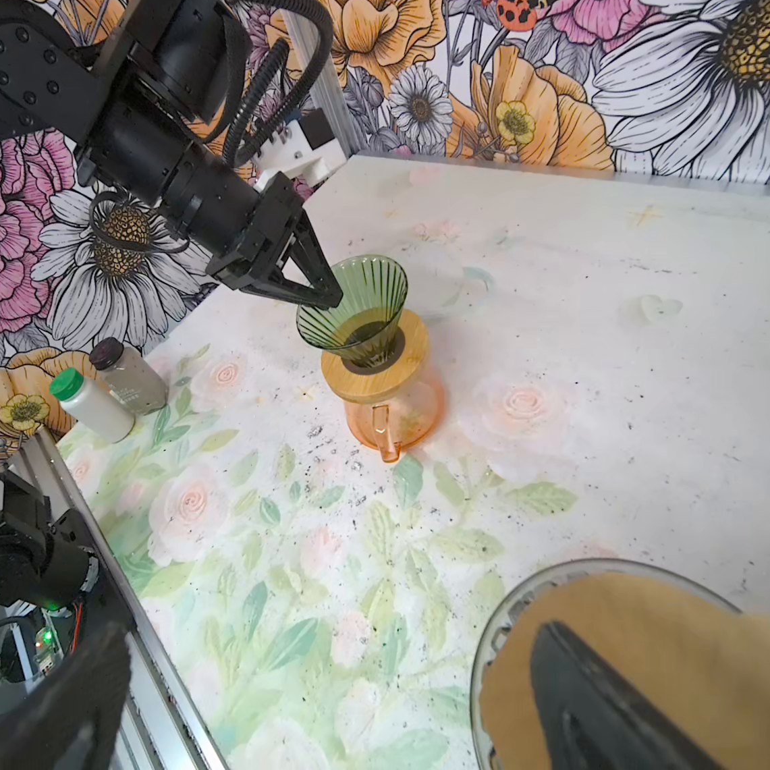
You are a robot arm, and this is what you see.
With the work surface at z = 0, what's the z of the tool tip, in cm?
29.0
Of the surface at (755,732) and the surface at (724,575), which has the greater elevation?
surface at (755,732)
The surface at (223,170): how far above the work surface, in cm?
27.1
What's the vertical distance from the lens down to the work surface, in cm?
38.7
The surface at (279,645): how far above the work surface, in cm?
0.0
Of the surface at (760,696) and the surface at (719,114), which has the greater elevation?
surface at (760,696)
